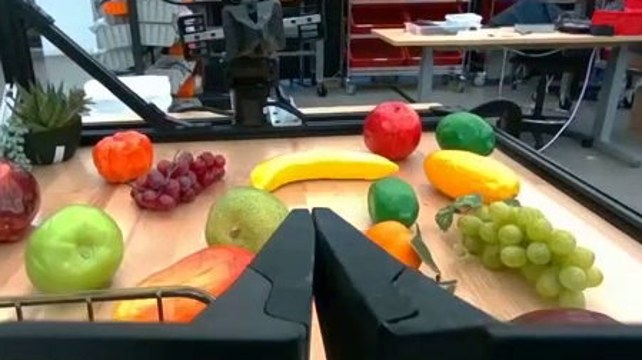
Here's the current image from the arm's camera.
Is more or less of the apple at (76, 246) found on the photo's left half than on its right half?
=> More
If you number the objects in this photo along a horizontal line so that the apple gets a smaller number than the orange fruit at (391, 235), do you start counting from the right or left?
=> Left
